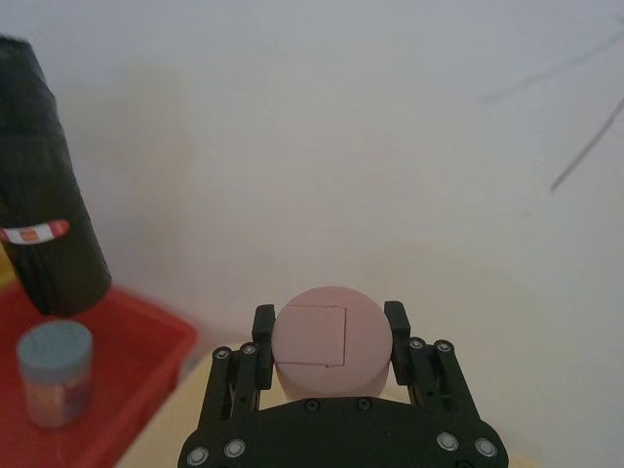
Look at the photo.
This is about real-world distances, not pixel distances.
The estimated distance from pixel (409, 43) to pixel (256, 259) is 8 inches.
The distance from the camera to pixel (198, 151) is 13 inches.
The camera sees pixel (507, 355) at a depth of 13 inches.
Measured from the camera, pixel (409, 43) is 10 inches away.
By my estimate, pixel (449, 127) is 11 inches from the camera.
